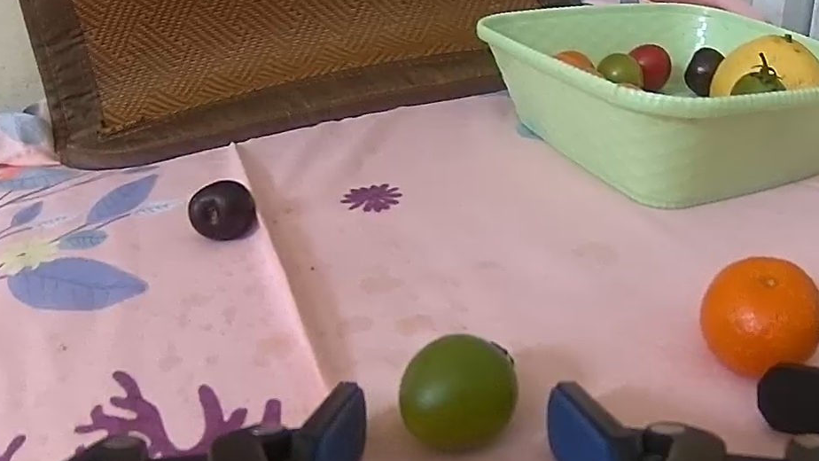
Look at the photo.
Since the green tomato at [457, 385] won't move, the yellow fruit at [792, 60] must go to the left in the image to meet it.
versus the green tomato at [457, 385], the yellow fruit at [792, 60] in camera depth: farther
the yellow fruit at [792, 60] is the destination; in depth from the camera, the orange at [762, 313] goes farther
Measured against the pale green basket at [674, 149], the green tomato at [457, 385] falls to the left in the image.
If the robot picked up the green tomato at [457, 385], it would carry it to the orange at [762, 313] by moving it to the right in the frame.
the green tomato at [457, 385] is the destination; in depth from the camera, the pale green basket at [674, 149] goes closer
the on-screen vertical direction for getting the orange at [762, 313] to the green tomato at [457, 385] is down
